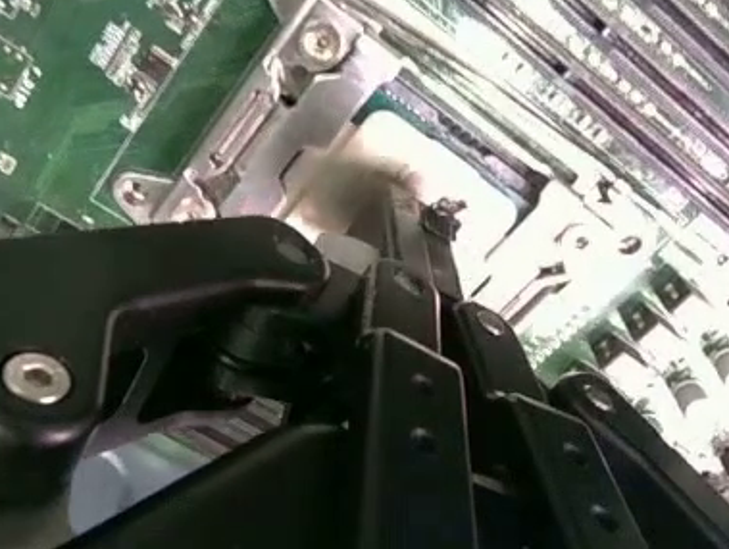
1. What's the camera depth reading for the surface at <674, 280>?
17.7 centimetres
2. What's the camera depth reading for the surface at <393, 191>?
15.3 centimetres
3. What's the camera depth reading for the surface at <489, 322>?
12.4 centimetres
